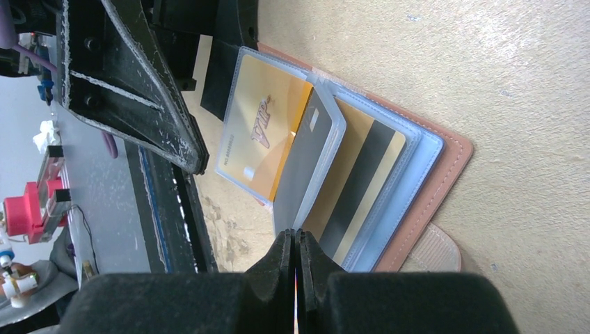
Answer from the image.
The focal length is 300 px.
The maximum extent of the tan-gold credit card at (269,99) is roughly 8.9 cm.
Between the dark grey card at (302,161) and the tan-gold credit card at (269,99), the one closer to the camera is the dark grey card.
